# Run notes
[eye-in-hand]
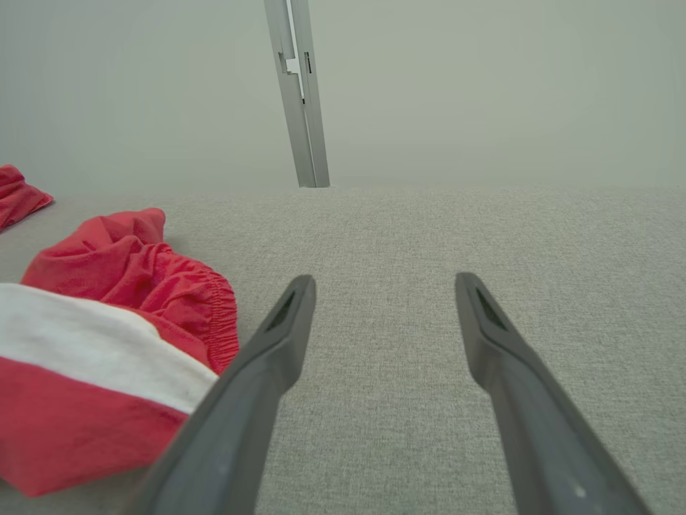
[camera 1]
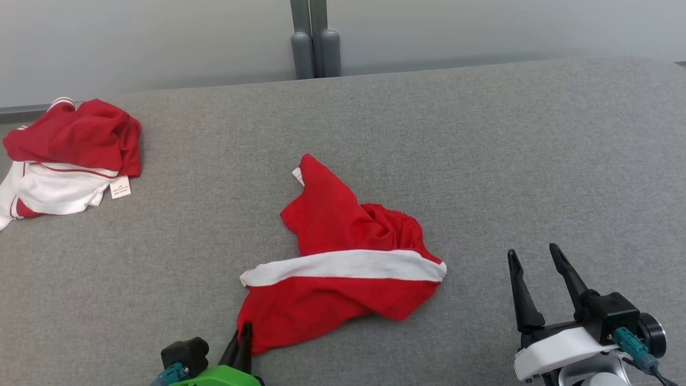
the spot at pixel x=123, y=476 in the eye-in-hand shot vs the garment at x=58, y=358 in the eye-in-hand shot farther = spot at pixel x=123, y=476 in the eye-in-hand shot
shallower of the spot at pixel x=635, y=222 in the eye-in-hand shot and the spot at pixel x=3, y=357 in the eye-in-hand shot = spot at pixel x=3, y=357 in the eye-in-hand shot
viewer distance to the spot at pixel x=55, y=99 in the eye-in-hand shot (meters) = 0.789
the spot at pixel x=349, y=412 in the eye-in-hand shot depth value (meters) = 0.192
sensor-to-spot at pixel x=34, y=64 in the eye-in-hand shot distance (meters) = 0.751
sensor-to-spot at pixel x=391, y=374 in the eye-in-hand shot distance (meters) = 0.207
